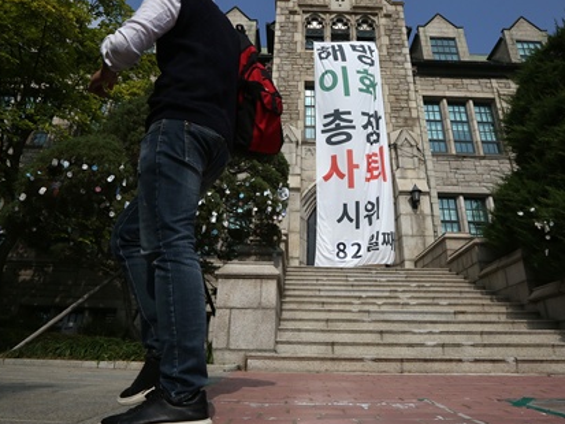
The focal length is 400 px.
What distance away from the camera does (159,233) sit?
1.76 m

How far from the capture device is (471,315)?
6.73 metres

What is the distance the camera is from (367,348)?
5.52m

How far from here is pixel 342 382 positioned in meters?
3.75

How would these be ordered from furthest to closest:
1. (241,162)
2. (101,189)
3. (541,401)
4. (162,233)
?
1. (241,162)
2. (101,189)
3. (541,401)
4. (162,233)

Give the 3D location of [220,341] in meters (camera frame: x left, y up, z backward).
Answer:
(0.87, -1.86, -5.73)

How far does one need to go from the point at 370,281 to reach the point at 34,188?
7356 mm

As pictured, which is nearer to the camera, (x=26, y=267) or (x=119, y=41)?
(x=119, y=41)

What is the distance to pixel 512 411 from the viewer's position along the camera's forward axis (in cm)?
215

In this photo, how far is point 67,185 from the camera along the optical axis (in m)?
8.14

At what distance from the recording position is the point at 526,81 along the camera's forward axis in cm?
780

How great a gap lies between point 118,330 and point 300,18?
572 inches

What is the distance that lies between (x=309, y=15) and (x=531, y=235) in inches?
596

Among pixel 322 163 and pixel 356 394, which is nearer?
pixel 356 394

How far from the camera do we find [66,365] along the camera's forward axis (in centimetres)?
653

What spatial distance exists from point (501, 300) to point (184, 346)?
7641 mm

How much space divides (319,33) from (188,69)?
57.4 ft

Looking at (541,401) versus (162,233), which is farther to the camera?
(541,401)

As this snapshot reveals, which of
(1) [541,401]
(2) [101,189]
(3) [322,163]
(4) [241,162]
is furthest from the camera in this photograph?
(3) [322,163]

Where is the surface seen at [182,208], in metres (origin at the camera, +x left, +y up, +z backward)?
(0.44, 0.01, -1.79)

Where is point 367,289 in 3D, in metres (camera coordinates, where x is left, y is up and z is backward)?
(-1.81, -1.64, -8.32)

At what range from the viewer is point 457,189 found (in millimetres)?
14731

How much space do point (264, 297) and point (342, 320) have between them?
1.50 meters
